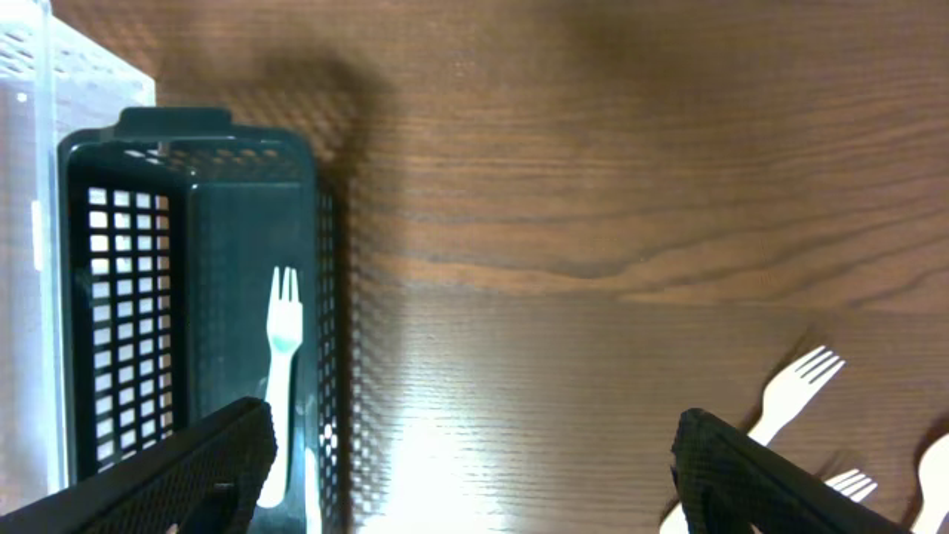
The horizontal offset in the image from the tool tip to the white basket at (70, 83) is 7.9 inches to the left.
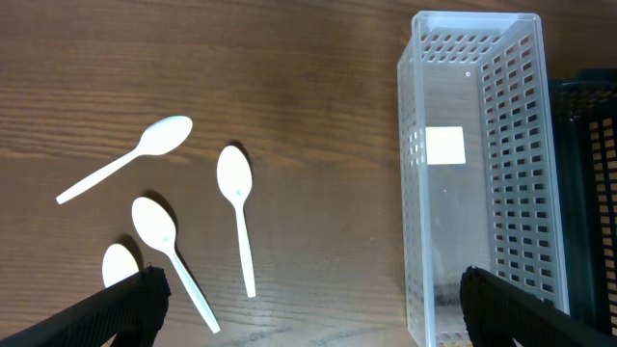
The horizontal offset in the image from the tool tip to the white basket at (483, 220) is 8.0 inches to the right.
